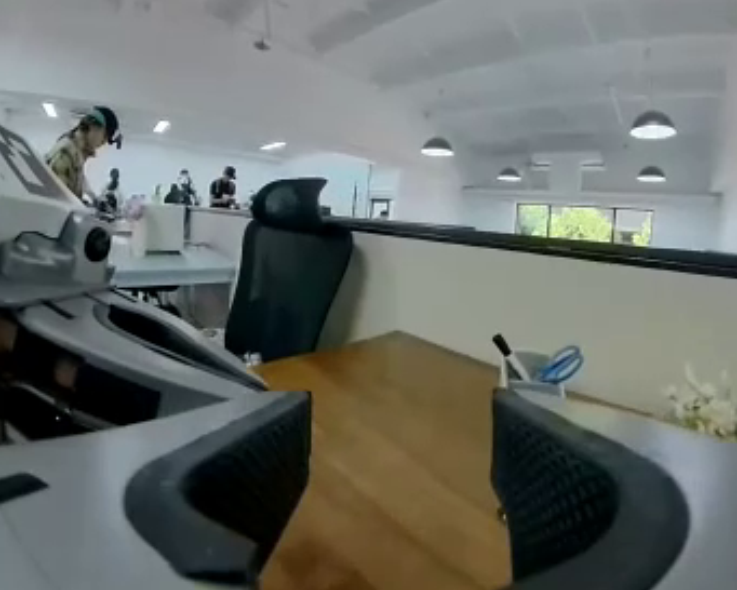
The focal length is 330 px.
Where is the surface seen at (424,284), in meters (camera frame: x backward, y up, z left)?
(-0.844, 0.026, -0.145)

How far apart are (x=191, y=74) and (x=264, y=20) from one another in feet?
4.008

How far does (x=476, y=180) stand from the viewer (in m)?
5.569

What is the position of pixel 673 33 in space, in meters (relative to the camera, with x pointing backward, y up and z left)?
(-2.022, 2.836, -3.493)

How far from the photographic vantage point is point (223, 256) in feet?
5.918

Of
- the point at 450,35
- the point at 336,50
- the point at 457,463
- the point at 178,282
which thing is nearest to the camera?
the point at 457,463

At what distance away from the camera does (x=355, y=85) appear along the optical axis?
15.756 feet

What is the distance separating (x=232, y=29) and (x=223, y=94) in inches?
36.61

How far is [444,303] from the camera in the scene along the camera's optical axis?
80.4 cm

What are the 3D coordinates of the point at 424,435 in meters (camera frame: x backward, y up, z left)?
(-0.472, -0.209, -0.079)

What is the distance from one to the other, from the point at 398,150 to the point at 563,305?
18.016 feet

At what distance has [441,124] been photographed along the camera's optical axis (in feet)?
17.563

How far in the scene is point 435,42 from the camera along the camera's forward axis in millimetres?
3446

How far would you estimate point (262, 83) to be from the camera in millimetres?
4039

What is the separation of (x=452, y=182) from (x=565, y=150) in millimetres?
2210

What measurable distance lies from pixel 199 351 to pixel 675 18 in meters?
4.755

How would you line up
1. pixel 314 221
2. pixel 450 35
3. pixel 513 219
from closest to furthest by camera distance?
pixel 314 221, pixel 450 35, pixel 513 219

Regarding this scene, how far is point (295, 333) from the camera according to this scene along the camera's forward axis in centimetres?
98.9

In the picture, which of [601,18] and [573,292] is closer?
[573,292]

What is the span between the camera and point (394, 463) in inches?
16.26

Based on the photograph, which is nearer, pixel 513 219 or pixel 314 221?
pixel 314 221

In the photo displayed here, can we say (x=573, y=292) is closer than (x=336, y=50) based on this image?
Yes

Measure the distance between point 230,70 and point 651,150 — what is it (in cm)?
697.4
